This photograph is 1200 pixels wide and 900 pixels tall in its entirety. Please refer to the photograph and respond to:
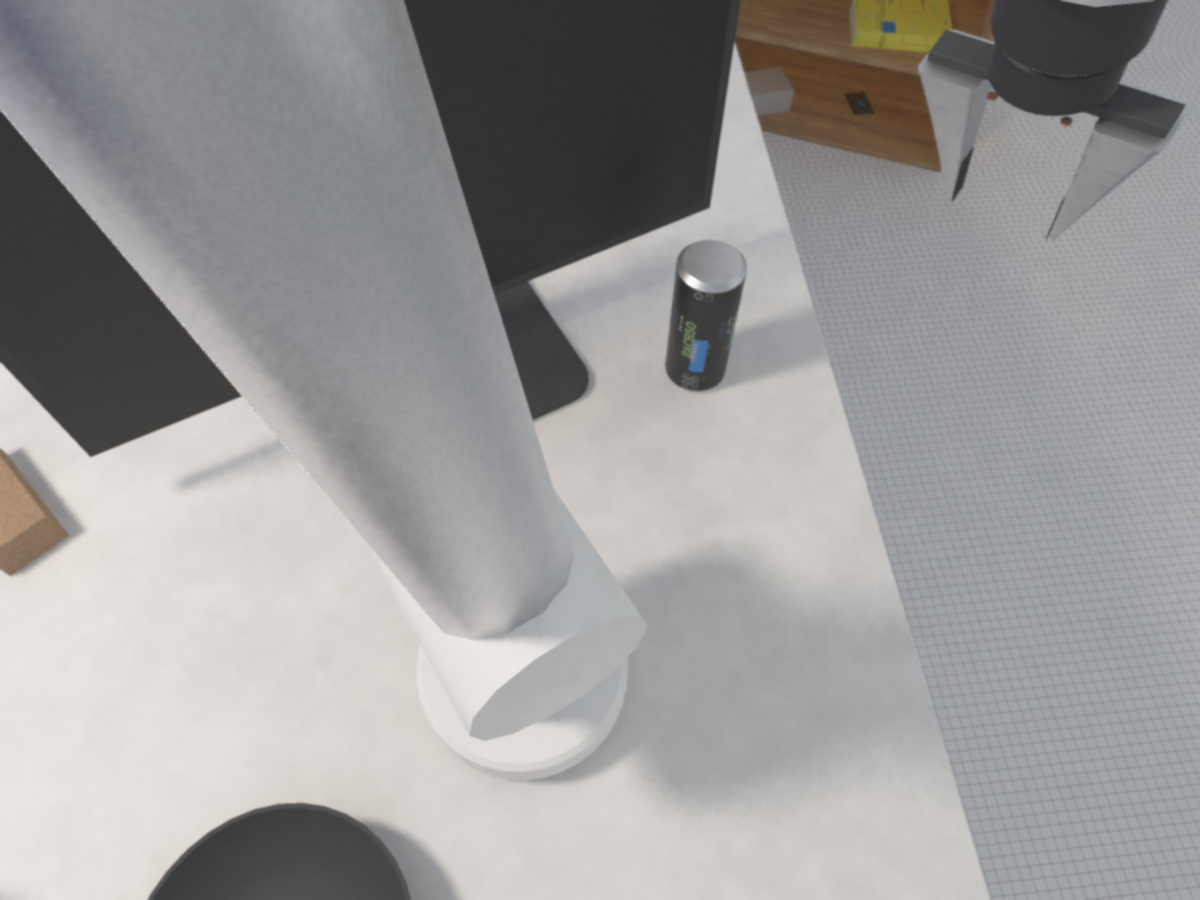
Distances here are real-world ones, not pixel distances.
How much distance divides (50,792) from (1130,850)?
1387mm

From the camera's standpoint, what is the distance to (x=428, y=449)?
10.51 inches

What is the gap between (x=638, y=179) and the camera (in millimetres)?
693

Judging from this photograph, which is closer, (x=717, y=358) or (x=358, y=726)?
(x=358, y=726)

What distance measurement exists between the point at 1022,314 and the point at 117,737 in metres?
1.783

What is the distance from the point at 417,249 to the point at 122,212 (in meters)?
0.062

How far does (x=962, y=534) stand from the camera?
1.548 m

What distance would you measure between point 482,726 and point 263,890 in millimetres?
222

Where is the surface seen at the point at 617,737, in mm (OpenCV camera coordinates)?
(12, 197, 599)

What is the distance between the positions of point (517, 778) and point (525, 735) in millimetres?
34

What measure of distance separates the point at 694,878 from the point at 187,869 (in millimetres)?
310

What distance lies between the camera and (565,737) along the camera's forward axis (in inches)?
22.25

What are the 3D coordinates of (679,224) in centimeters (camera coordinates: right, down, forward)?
(7.8, -22.2, 85.9)

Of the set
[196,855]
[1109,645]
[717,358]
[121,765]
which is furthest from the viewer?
[1109,645]

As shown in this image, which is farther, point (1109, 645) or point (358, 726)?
point (1109, 645)

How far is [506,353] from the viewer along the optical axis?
0.934 feet

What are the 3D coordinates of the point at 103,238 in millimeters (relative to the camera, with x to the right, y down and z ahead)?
(-288, -123, 506)

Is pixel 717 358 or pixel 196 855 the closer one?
pixel 196 855

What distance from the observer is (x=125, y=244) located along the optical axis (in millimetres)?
186

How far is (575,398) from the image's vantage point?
742 millimetres

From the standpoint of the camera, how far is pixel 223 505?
27.26 inches

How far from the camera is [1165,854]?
4.188ft

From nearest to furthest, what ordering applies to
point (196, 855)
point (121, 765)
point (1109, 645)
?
point (196, 855)
point (121, 765)
point (1109, 645)
